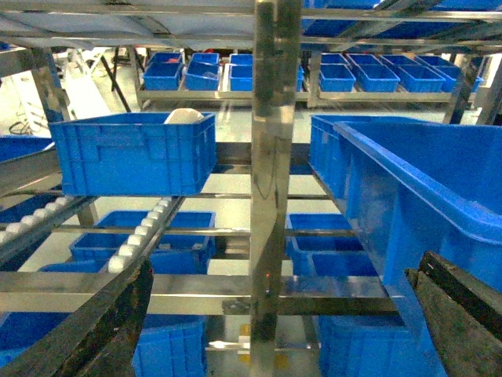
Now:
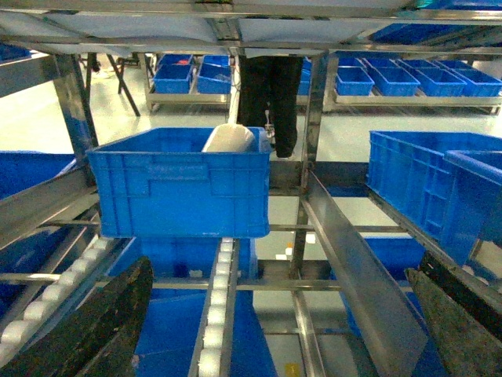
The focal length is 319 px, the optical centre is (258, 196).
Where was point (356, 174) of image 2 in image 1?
[301, 154]
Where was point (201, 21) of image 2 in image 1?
[123, 18]
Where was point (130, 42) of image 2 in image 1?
[87, 36]
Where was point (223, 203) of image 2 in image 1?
[159, 166]
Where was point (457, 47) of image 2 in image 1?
[354, 38]
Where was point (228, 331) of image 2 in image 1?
[142, 251]
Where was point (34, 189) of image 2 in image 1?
[12, 162]
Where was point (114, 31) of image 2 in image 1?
[65, 26]
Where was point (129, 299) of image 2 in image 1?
on the gripper
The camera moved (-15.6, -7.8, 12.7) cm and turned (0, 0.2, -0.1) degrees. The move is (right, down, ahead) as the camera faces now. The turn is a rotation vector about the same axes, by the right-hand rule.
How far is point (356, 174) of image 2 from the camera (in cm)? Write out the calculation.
Match in image 1: (301, 154)
Lens distortion: small
Corrected for the turn = (301, 154) rotated by (0, -0.2, 0.1) degrees = (300, 154)
Disparity in x = 300 - 356 = -56 px
Pixels from centre = 300 - 258 = 42 px
Depth = (focal length * move right - pixels from centre * move ahead) / disparity = (319 * (-15.6) - 42 * 12.7) / (-56) = (-4976.4 - 533.4) / (-56) = -5509.8 / (-56) = 98.4 cm
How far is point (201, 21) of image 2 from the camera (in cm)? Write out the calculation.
Match in image 1: (123, 18)
Lens distortion: small
Corrected for the turn = (123, 18) rotated by (0, -0.2, 0.1) degrees = (122, 17)
Disparity in x = 122 - 201 = -79 px
Pixels from centre = 122 - 258 = -136 px
Depth = (focal length * move right - pixels from centre * move ahead) / disparity = (319 * (-15.6) - (-136) * 12.7) / (-79) = (-4976.4 - (-1727.2)) / (-79) = -3249.2 / (-79) = 41.1 cm
